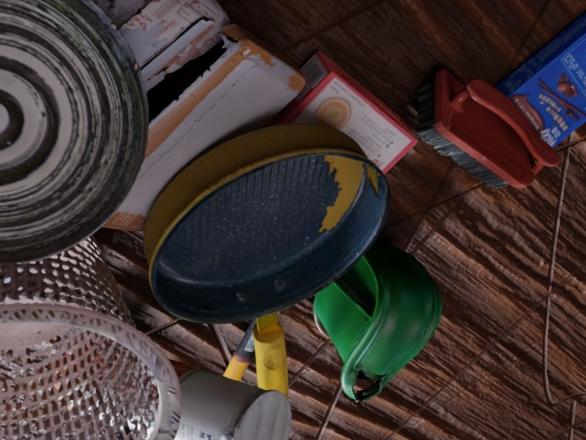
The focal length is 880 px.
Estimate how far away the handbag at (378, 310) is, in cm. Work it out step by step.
Opposite edges: (340, 379), (441, 293)
Real size: about 12.1 cm
Apparent size = sqrt((441 - 340)^2 + (379 - 293)^2) = 133 px
Distance = focal length * real size / apparent size = 880 * 12.1 / 133 = 80.1 cm
